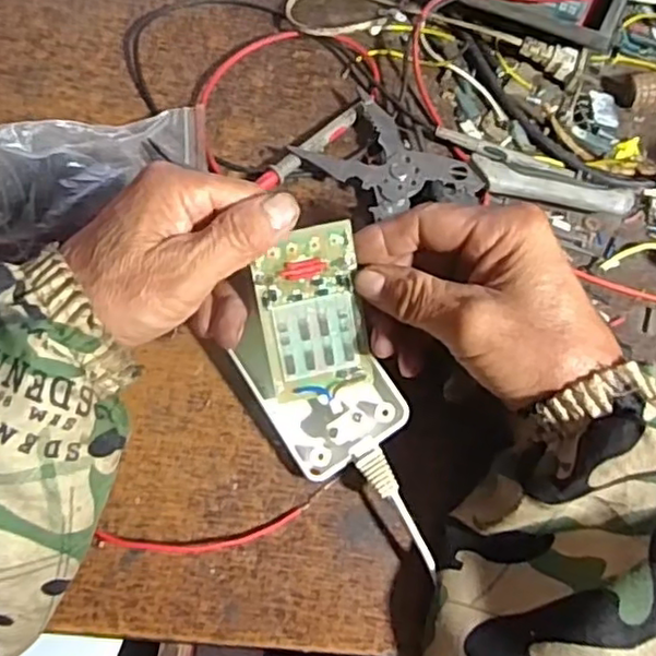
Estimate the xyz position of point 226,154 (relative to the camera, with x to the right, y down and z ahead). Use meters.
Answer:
(-0.064, -0.110, 0.427)

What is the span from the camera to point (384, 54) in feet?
1.558

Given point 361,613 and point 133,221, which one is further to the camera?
point 361,613

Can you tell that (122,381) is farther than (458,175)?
No

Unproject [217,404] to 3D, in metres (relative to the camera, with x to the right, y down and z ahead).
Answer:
(-0.058, 0.039, 0.363)

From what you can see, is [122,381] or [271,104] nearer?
[122,381]

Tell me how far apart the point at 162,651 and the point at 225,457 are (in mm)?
122

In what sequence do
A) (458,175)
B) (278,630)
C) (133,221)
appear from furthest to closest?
(458,175) → (278,630) → (133,221)

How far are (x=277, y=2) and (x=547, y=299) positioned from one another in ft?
1.072

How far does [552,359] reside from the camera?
28.7cm

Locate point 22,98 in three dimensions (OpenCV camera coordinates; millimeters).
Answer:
(-198, -149, 434)

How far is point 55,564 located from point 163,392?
102 millimetres

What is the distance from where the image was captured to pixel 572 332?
29.1 centimetres

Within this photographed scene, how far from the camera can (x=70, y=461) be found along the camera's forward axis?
27.5 centimetres

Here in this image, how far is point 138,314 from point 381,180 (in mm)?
189

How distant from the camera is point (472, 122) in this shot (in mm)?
455

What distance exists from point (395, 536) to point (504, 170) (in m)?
0.220

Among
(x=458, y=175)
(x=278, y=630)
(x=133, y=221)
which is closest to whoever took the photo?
(x=133, y=221)

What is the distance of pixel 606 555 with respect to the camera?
0.928ft

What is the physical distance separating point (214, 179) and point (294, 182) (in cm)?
12.3

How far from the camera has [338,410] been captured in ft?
1.135

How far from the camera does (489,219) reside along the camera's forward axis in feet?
0.996

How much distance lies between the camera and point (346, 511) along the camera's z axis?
13.63 inches
